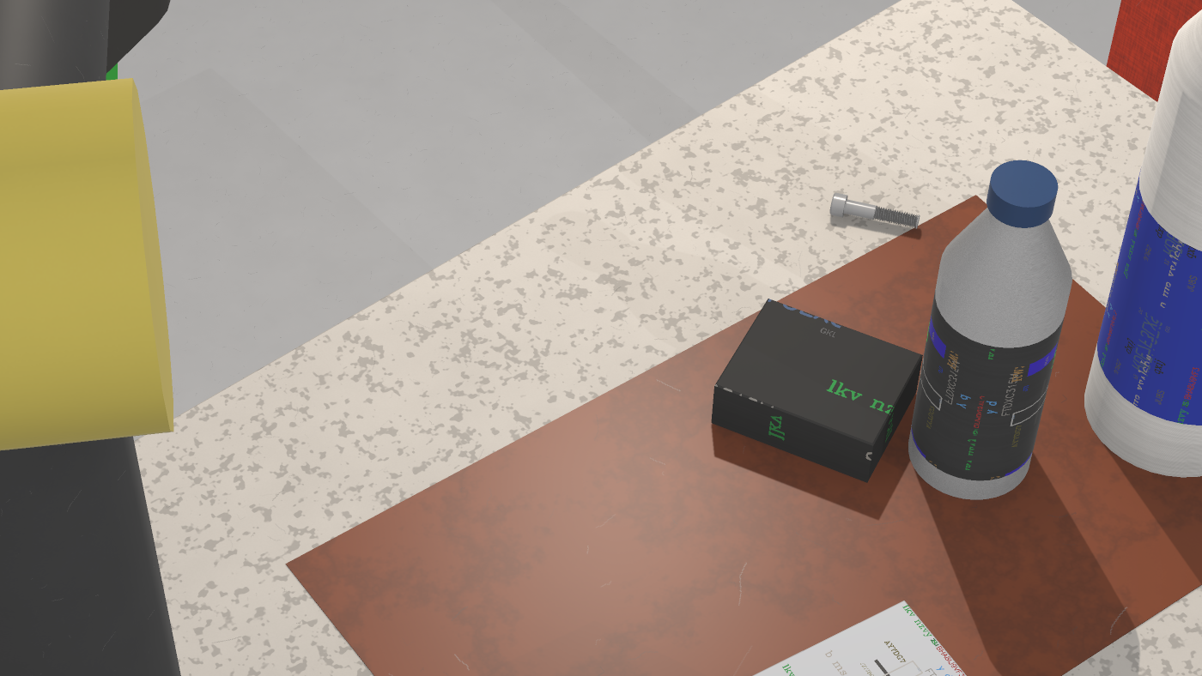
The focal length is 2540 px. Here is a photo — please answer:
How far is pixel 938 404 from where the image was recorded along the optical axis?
1212 millimetres

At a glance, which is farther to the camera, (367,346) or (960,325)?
(367,346)

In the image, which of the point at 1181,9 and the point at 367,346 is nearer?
the point at 367,346

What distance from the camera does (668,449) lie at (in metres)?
1.265

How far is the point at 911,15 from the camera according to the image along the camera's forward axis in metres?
1.492

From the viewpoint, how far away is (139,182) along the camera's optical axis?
0.598m

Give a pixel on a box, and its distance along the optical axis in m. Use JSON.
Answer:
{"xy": [816, 389], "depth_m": 1.254}

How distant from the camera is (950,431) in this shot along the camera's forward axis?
3.997 feet

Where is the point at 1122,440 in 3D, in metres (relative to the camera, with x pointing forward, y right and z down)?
(1.260, 0.258, 0.051)

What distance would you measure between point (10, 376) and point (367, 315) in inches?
28.81

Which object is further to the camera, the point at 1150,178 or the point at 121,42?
the point at 1150,178

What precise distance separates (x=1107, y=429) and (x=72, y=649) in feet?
2.226

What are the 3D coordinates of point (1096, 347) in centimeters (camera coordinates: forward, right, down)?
(126.7, 24.7, 0.4)

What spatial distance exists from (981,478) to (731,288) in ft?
0.600

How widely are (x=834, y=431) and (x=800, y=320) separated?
0.073 metres

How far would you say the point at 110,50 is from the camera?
0.985 m

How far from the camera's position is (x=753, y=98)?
1.441 m

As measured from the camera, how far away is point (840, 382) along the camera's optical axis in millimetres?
1258
